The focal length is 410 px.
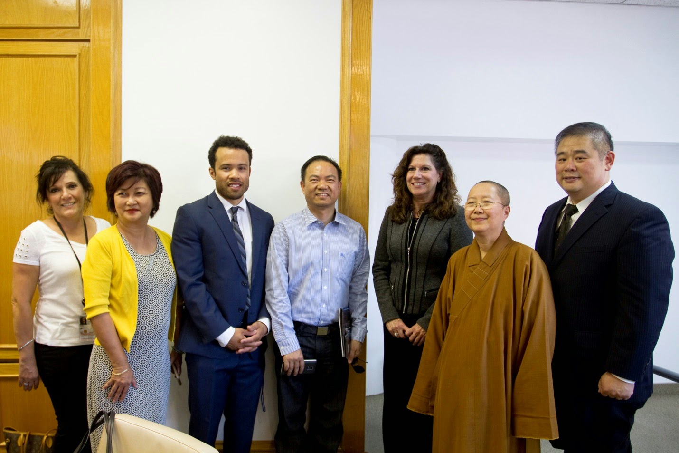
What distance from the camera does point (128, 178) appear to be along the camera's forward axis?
168 cm

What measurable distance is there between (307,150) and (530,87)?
2249 millimetres

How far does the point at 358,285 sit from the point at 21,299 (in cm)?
154

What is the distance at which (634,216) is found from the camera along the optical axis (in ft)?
4.86

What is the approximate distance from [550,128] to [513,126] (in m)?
0.32

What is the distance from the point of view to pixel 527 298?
4.95ft

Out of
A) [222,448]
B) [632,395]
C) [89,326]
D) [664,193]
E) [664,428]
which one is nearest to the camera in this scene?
[632,395]

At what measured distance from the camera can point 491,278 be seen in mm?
1569

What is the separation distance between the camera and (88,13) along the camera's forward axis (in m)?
2.31

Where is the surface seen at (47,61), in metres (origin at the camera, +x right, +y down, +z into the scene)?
(-1.64, -0.92, 2.33)

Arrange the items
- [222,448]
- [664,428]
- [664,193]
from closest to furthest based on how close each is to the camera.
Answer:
[222,448]
[664,428]
[664,193]

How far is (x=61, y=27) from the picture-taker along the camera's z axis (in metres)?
2.33

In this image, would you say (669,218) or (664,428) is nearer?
(664,428)

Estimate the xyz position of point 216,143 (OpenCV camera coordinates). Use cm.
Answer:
(-60, -41, 204)

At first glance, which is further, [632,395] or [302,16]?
[302,16]

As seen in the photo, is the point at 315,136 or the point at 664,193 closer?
the point at 315,136

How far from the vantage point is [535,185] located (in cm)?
375

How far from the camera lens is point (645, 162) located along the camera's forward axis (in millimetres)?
3766

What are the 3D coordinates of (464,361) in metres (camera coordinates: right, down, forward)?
(0.48, 0.52, 1.60)

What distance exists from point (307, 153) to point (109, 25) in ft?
4.22

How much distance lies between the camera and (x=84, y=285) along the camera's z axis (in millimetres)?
1599

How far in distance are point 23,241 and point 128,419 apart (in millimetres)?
1073

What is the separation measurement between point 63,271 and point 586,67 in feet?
13.2
